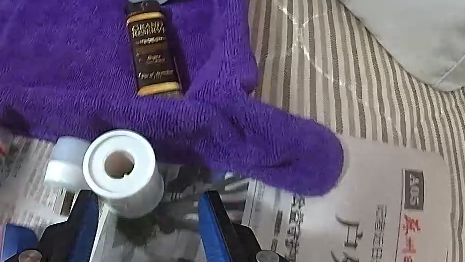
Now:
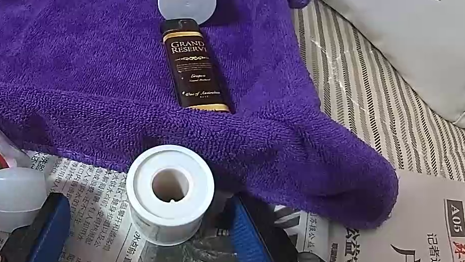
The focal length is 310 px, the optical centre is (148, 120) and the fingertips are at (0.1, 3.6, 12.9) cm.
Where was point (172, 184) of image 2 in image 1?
[122, 162]
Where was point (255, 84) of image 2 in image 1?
[207, 60]
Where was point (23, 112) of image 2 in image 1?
[2, 109]
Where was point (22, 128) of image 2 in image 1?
[4, 120]
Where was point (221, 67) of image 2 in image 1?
[181, 42]
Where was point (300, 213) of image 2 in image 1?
[249, 180]
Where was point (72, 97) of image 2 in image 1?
[37, 93]
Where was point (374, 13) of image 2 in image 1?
out of view
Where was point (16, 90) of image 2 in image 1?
out of view
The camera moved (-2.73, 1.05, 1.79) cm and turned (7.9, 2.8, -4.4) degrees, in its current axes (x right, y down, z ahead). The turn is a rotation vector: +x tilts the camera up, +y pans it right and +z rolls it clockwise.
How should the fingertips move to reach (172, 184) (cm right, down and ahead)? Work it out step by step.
Match in image 1: (122, 162)
Lens distortion: small
Corrected for the turn = (122, 162) rotated by (-7.9, -2.8, 4.4) degrees = (101, 204)
Disparity in x = 101 - 172 = -71 px
Pixels from centre = 101 - 148 = -47 px
Depth = (focal length · move right - pixels from centre · move ahead) / disparity = (310 · (-2.73) - (-47) · 1.79) / (-71) = (-846.3 - (-84.13)) / (-71) = -762.17 / (-71) = 10.7 cm
Right of the camera = (x - centre x) · depth / focal length = (172 - 148) · 10.7 / 310 = 0.8 cm
Down from the camera = (y - centre y) · depth / focal length = (184 - 120) · 10.7 / 310 = 2.2 cm
Offset = (right, down, depth) - fingertips = (0.8, 2.2, 10.7) - (0.1, 3.6, 12.9) = (0.7, -1.4, -2.2) cm
Between the fingers? no
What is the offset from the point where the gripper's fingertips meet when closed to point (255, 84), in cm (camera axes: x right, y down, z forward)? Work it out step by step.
Match in image 1: (207, 60)
Lens distortion: small
Corrected for the turn = (207, 60) rotated by (-7.9, -2.8, 4.4) degrees = (193, 108)
Disparity in x = 193 - 255 = -62 px
Pixels from centre = 193 - 148 = 45 px
Depth = (focal length · move right - pixels from centre · move ahead) / disparity = (310 · (-2.73) - 45 · 1.79) / (-62) = (-846.3 - 80.55) / (-62) = -926.85 / (-62) = 14.9 cm
Right of the camera ≈ 5.4 cm
Down from the camera ≈ -1.8 cm
Offset = (right, down, depth) - fingertips = (5.4, -1.8, 14.9) - (0.1, 3.6, 12.9) = (5.3, -5.4, 2.0) cm
Between the fingers? no
